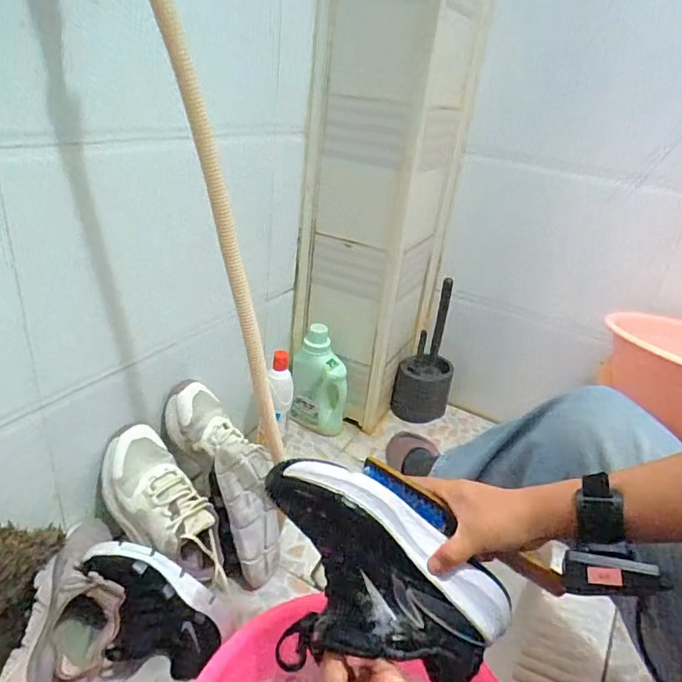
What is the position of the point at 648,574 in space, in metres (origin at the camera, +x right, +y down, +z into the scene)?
(0.244, 0.185, 0.406)

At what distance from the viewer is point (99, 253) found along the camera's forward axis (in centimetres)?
65.3

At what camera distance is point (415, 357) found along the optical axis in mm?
1183

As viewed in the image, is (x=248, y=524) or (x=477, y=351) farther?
(x=477, y=351)

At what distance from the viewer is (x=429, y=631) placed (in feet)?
1.440

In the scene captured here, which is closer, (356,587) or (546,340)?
(356,587)

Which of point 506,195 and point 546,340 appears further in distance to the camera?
point 546,340

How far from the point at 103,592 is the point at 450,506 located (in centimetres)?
44.3

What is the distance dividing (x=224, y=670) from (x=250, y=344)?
36.2 centimetres

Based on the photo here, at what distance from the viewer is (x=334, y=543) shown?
1.494 feet

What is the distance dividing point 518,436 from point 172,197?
0.564 metres

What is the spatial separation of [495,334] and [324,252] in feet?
1.580

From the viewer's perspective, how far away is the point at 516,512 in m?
0.454

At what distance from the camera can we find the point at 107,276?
0.674m

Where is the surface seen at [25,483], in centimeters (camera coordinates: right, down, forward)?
(-40.7, 18.3, 66.0)

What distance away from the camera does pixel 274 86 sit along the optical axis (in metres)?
0.862

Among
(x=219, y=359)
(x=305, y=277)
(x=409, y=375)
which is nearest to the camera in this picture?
(x=219, y=359)

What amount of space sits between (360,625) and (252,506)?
0.347 m

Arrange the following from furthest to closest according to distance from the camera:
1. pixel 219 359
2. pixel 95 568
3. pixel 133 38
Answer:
pixel 219 359 → pixel 95 568 → pixel 133 38

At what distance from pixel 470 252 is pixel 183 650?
91.3 centimetres

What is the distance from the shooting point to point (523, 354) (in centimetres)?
124.3

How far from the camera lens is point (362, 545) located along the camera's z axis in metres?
0.455

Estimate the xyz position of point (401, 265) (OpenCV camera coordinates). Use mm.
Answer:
(124, -154, 1042)
